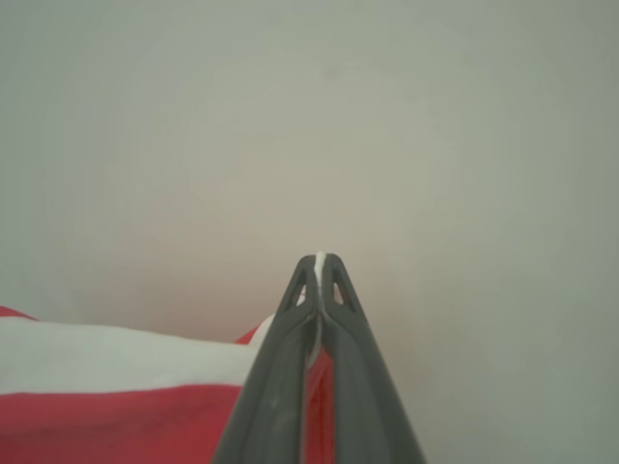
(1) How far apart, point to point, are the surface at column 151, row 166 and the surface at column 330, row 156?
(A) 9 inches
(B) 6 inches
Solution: B
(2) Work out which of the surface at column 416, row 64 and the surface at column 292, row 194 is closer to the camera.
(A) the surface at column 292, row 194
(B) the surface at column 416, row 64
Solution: B
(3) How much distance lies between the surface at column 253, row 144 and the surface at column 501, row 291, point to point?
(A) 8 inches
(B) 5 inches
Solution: A
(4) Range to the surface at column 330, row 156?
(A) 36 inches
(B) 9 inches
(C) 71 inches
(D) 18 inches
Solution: B
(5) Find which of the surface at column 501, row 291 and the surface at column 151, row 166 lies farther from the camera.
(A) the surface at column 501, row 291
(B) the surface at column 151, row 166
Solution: B
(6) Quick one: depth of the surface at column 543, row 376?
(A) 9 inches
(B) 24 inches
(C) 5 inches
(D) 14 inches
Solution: A
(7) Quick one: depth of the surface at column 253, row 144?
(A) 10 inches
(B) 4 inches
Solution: A
